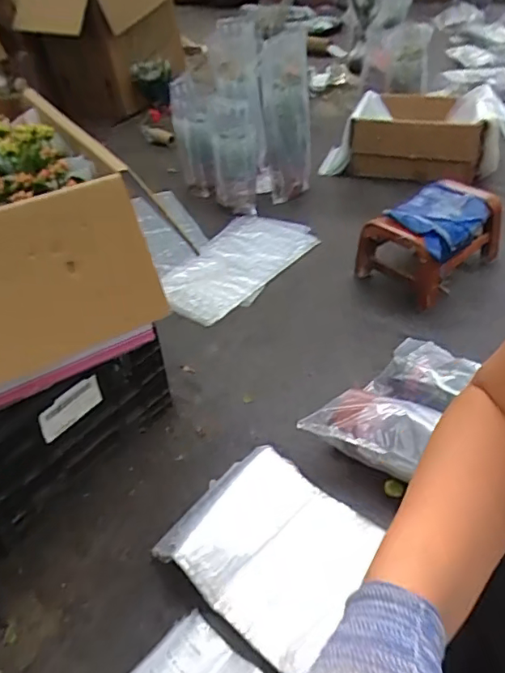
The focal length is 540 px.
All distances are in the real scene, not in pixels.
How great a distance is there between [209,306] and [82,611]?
0.745m

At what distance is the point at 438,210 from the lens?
1293 mm

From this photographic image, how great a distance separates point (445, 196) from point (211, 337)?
66.8 centimetres

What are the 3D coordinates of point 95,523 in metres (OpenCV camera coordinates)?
(-0.244, 0.292, 0.838)

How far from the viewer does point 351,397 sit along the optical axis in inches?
36.95

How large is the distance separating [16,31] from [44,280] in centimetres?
210.8

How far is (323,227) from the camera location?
159.2 centimetres

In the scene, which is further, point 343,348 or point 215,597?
point 343,348

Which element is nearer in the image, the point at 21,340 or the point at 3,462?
the point at 21,340

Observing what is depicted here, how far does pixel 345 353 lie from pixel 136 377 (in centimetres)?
46.2

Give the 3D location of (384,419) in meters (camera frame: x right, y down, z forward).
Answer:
(0.216, 0.136, 0.882)

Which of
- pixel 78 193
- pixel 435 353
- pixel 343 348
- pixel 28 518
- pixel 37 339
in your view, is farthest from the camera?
pixel 343 348

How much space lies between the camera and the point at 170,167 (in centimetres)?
209.4

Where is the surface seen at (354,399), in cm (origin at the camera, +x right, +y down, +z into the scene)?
(17.7, 11.0, 92.9)

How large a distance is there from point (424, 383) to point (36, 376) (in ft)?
2.210

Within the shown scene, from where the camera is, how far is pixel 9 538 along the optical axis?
78.9cm

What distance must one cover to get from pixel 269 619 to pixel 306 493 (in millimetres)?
201

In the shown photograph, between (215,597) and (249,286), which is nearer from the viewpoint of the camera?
(215,597)

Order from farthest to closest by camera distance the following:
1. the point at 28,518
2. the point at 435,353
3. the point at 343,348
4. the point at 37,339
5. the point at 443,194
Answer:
the point at 443,194
the point at 343,348
the point at 435,353
the point at 28,518
the point at 37,339

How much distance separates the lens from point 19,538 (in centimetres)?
79.5

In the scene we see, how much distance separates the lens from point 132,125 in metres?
2.350

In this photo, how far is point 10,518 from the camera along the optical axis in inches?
31.74

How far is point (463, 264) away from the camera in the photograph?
4.412 ft
